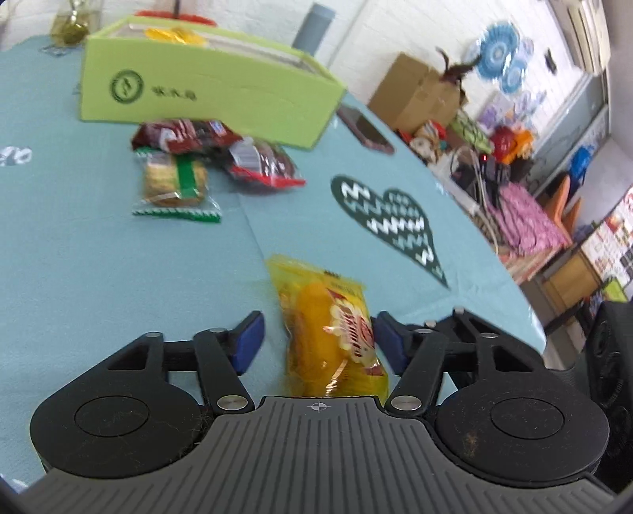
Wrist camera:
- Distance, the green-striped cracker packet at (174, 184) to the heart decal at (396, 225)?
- Around 0.232 m
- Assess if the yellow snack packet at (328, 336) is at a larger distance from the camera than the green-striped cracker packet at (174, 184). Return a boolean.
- False
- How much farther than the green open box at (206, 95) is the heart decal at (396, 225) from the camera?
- Around 0.078 m
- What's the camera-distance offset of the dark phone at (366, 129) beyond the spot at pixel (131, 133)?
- Around 0.261 m
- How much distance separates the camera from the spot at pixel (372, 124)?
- Around 0.527 m
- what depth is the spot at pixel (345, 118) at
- Around 0.485 m
